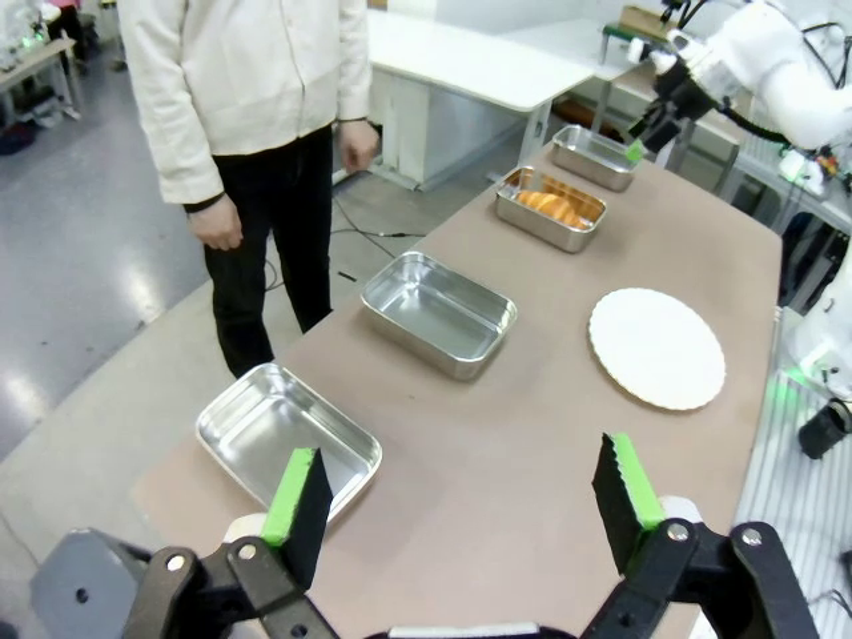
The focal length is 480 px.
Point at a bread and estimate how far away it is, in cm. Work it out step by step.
Position in the image: (551, 205)
Edge pixels: (522, 191), (585, 221)
Span in the image = √((585 - 522)² + (221 - 191)²) = 70 px
Actual span ≈ 12.8 cm
Distance = focal length · actual span / span in the image = 480 · 12.8 / 70 = 87.8 cm
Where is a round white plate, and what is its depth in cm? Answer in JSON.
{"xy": [655, 345], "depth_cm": 65.8}
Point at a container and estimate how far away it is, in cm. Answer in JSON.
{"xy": [442, 316], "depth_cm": 66.6}
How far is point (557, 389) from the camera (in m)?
0.60
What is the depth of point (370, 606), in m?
0.42
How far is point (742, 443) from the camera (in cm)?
56.3
